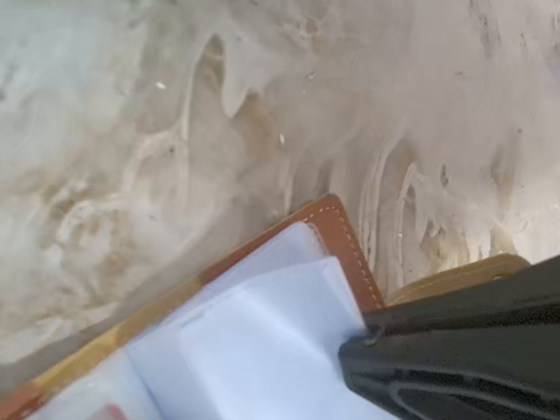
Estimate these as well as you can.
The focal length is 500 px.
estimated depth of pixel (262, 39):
16 centimetres.
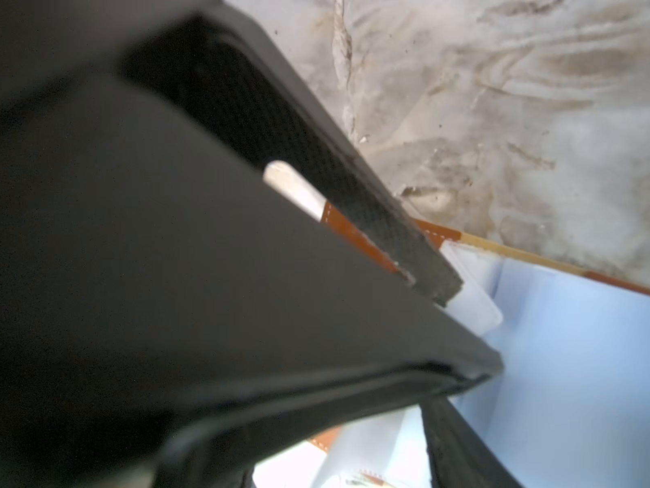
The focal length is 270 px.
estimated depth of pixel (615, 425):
9 centimetres.
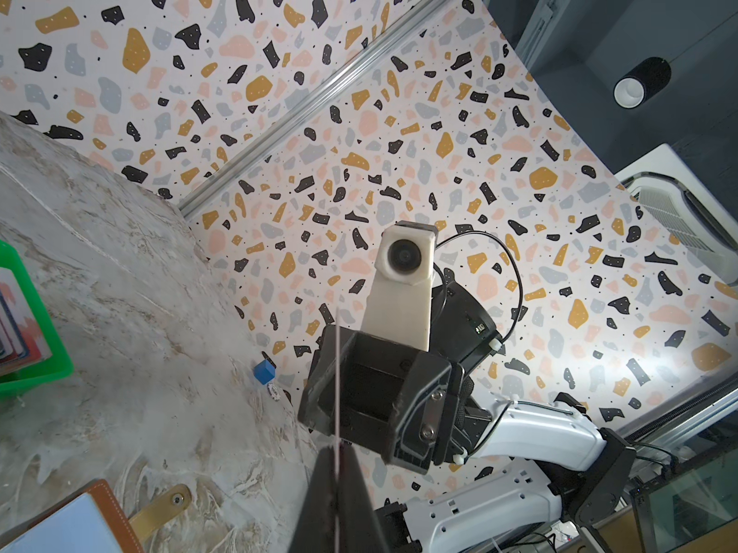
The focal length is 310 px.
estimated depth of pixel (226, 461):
39 centimetres.
